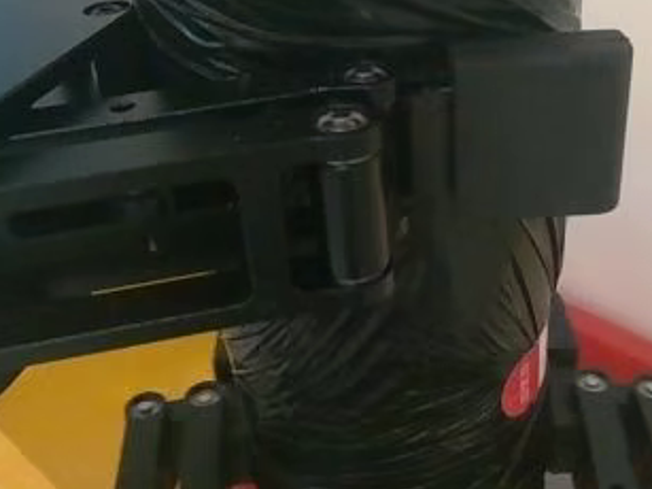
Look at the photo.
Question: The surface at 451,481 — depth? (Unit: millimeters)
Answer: It's roughly 127 mm from the lens.

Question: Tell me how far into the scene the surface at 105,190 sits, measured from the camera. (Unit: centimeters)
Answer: Depth: 7.4 cm.

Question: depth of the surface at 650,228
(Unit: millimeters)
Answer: Its depth is about 361 mm.

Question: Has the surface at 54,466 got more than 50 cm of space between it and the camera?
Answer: No.

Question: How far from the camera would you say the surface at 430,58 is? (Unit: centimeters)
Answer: Somewhere near 8.8 cm.

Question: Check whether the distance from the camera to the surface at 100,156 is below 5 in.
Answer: Yes.

